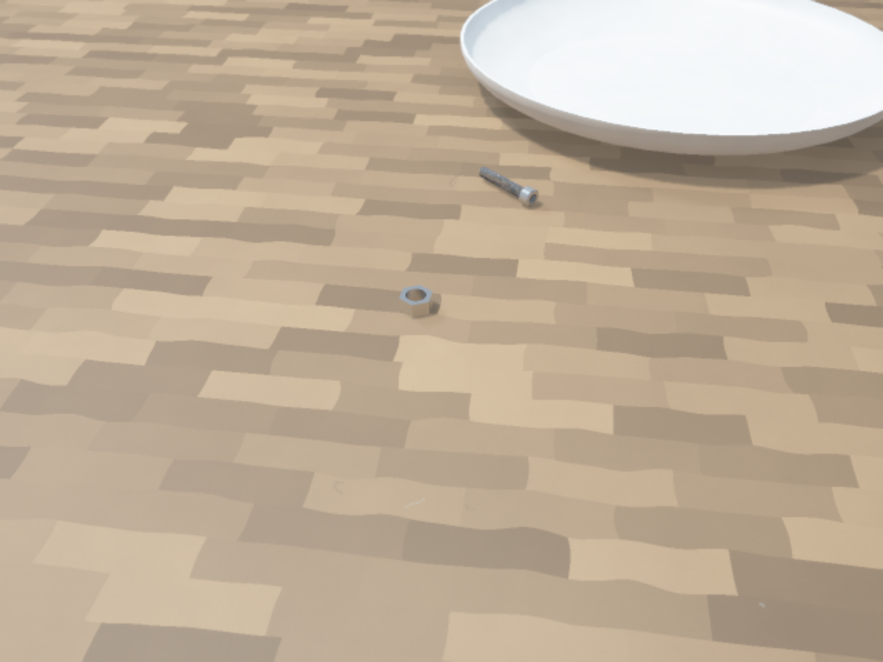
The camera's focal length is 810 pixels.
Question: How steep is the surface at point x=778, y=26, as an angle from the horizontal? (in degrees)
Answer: roughly 29 degrees

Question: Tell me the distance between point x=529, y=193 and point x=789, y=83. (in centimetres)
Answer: roughly 24 centimetres

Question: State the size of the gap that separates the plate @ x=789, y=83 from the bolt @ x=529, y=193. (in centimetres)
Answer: roughly 4 centimetres

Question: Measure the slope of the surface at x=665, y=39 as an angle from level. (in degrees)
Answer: roughly 2 degrees

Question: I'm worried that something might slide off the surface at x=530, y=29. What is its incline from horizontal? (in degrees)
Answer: roughly 24 degrees

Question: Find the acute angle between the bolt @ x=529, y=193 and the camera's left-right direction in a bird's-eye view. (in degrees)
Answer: roughly 50 degrees

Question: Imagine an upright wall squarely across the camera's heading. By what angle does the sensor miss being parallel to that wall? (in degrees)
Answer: roughly 39 degrees

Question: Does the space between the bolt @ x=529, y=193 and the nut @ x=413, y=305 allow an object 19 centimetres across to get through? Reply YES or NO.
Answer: NO

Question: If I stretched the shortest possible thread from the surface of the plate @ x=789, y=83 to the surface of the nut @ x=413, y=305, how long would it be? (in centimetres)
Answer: roughly 15 centimetres

